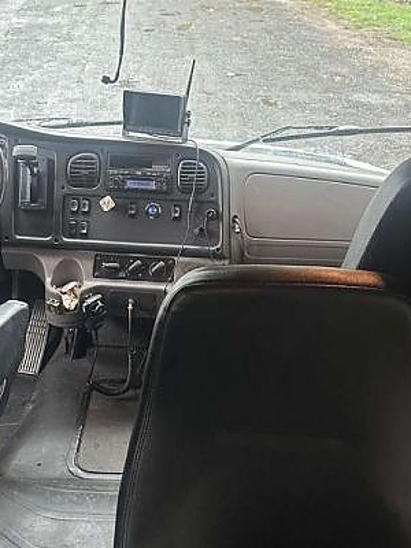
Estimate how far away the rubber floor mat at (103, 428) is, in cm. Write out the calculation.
Edge pixels: (115, 397), (98, 472)
True size ≈ 21.8 cm
Apparent size = √((115 - 98)² + (472 - 397)²) = 77 px
Focal length ≈ 820 px
Depth = focal length × true size / apparent size = 820 × 21.8 / 77 = 232.2 cm
